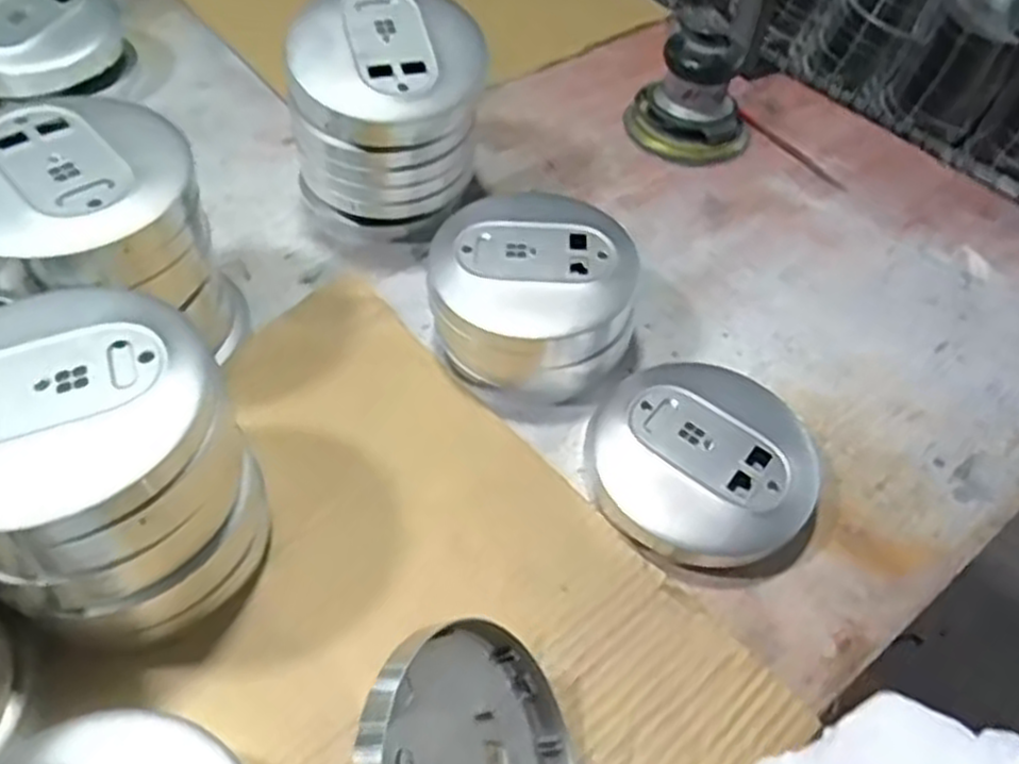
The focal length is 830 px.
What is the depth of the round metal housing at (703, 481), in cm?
50.7
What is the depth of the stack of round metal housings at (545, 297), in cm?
56.1
